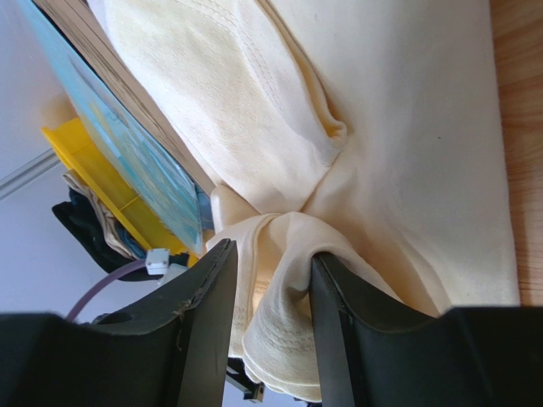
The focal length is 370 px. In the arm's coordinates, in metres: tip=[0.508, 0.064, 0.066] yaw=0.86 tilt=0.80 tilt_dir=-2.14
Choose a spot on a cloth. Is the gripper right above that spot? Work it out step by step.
Cloth: pixel (397, 204)
Where the gripper would land: (272, 242)
Error right in the image ≈ 0.032 m
Error up in the image ≈ 0.030 m
Image right, in the arm's axes = (cos(yaw), sin(yaw)) = (cos(0.86), sin(0.86)) = (0.652, 0.758)
Image up, in the arm's axes = (-sin(yaw), cos(yaw)) = (-0.758, 0.652)
Move = error right * image right + error up * image up = 0.032 * (0.652, 0.758) + 0.030 * (-0.758, 0.652) = (-0.002, 0.044) m
New position = tip + move = (0.508, 0.064) + (-0.002, 0.044) = (0.506, 0.108) m
Distance to move = sqrt((-0.002)^2 + 0.044^2) = 0.044 m
Lined up (within 0.02 m)? 0.044 >= 0.02, so no
